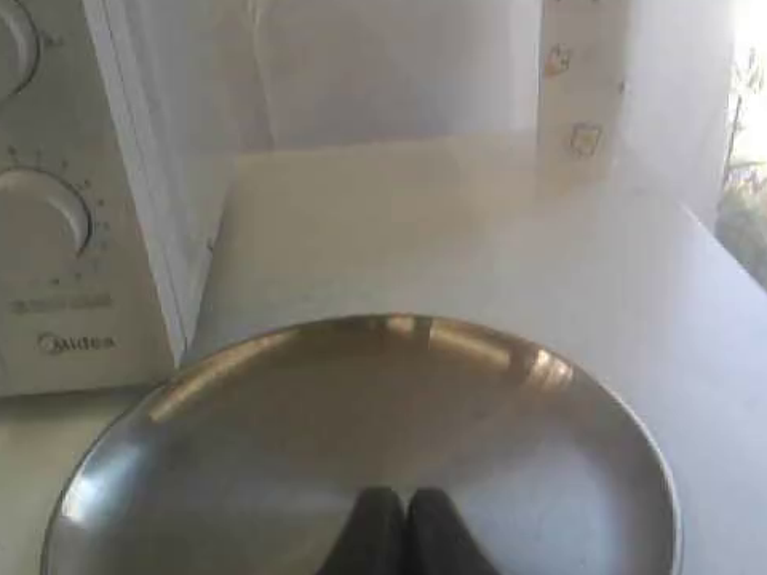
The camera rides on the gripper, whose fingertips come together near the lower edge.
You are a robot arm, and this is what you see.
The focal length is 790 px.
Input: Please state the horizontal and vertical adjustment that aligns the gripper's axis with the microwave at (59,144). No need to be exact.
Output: 12 centimeters left, 4 centimeters up
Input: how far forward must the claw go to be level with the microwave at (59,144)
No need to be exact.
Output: roughly 21 centimeters
